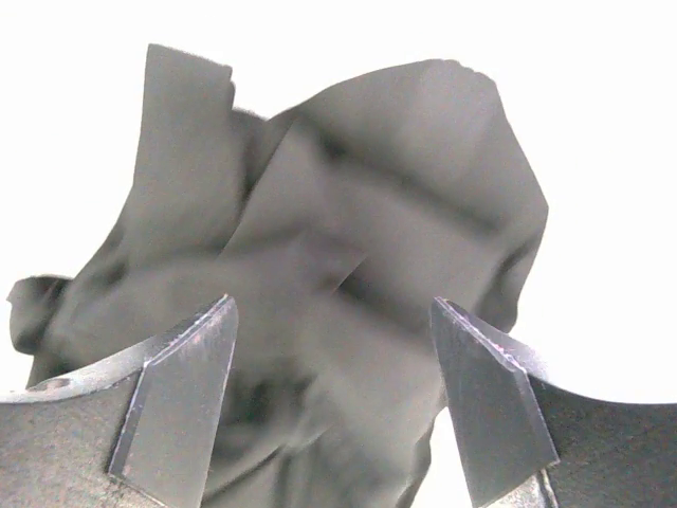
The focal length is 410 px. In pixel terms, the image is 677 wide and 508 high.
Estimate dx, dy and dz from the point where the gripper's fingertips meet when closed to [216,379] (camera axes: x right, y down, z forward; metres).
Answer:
(-0.036, 0.018, -0.025)

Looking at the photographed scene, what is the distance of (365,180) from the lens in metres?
0.266

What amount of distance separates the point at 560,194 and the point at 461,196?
151mm

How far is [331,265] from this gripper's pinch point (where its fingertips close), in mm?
113

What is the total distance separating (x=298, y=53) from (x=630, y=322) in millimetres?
371

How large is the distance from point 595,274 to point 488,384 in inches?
12.93

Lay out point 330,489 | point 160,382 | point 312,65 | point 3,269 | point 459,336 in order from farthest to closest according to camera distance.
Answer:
point 312,65 > point 330,489 > point 3,269 > point 459,336 > point 160,382

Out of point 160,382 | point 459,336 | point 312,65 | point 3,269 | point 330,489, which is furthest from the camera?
point 312,65

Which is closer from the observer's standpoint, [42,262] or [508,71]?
[42,262]

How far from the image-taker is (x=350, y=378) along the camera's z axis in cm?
26.6

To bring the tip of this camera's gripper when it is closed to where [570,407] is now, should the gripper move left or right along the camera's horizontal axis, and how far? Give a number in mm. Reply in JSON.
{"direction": "right", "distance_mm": 37}

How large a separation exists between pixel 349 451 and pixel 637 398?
0.246m

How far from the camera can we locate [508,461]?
0.280ft

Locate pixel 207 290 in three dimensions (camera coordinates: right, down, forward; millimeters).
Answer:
(-83, 20, 259)

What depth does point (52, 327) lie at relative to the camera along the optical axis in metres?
0.262

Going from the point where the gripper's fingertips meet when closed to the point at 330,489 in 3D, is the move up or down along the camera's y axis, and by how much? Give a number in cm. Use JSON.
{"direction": "down", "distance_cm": 13.9}

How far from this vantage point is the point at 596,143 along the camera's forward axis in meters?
0.379

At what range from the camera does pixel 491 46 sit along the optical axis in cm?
34.3

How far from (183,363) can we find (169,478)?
0.025 meters

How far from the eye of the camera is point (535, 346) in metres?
0.345

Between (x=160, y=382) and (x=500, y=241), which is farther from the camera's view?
(x=500, y=241)

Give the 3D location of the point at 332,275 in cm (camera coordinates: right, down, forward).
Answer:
(-0.5, 1.1, 26.2)

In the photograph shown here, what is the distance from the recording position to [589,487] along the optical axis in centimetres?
6.2

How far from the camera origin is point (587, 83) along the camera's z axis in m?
0.329

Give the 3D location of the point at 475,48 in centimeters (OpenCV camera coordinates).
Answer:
(11.6, -18.0, 35.1)

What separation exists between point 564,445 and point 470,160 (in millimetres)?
231
